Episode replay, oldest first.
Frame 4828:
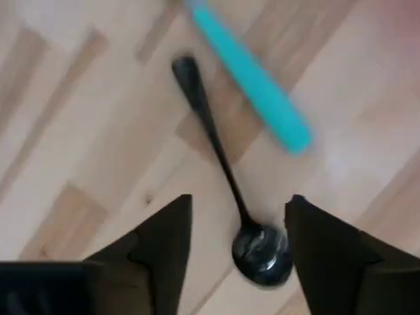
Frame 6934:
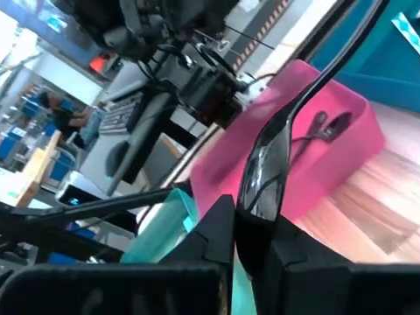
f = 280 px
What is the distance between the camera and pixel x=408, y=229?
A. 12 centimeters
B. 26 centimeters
B

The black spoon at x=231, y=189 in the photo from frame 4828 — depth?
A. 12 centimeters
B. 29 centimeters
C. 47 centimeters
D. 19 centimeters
D

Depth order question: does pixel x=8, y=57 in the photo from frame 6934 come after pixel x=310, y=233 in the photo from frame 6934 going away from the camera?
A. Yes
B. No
A

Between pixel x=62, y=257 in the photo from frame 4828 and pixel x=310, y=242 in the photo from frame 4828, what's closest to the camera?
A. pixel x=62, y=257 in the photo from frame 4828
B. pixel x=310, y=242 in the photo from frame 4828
B

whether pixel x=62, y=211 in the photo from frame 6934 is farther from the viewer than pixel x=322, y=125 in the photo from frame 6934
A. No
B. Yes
B

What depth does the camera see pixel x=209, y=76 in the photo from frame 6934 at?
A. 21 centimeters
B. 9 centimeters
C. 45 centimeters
C

